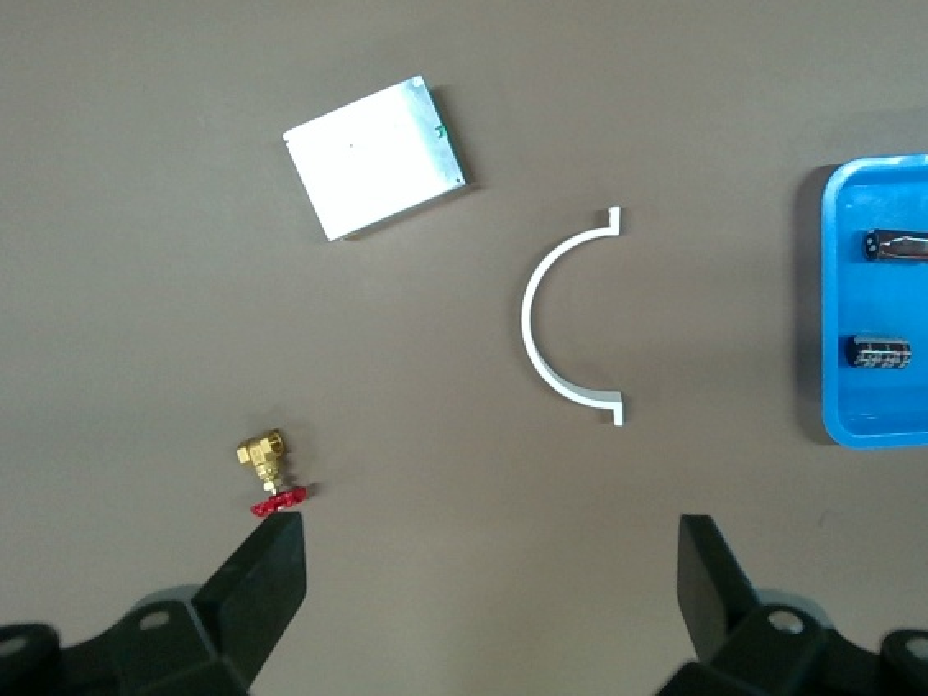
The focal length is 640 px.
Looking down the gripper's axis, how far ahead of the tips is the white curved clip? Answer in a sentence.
Ignoring sideways offset, the white curved clip is ahead of the fingertips along the approach axis by 420 mm.

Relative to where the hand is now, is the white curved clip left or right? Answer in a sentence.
To center on the white curved clip, the arm must translate right.

